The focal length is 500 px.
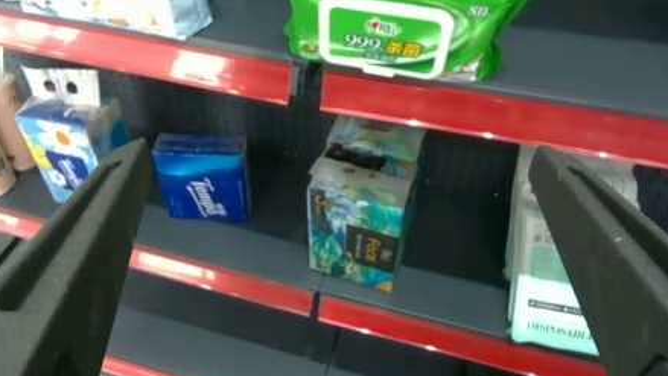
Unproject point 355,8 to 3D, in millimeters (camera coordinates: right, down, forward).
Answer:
(18, -152, 426)

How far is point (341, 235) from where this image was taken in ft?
2.310

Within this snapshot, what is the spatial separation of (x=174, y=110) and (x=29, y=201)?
1.023 feet

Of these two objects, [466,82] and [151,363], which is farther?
[151,363]

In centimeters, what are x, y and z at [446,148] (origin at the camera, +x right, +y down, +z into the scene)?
(19.5, -6.9, 88.6)

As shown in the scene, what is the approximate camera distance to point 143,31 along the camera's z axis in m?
0.518

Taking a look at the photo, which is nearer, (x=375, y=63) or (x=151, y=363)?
(x=375, y=63)

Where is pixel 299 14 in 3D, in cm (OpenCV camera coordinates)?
(-3.1, -15.6, 45.1)

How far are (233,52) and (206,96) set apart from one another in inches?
18.26

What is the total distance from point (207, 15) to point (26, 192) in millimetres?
611

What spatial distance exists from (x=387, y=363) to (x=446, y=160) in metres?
0.451

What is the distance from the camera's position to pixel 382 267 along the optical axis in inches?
28.49

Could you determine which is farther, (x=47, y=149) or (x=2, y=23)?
(x=47, y=149)

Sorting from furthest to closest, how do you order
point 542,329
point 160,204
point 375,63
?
point 160,204 > point 542,329 > point 375,63

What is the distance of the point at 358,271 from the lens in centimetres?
75.2

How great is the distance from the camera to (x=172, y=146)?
77.4 centimetres

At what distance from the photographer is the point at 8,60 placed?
86.8 cm

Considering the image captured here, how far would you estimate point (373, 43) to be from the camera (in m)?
0.447

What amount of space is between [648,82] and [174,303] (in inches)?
39.36

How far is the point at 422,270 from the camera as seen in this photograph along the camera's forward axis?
2.624 ft

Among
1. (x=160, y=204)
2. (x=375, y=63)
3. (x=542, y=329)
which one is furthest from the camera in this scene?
(x=160, y=204)

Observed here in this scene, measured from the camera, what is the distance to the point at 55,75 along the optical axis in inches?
29.74

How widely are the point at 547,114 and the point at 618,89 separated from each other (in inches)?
2.87
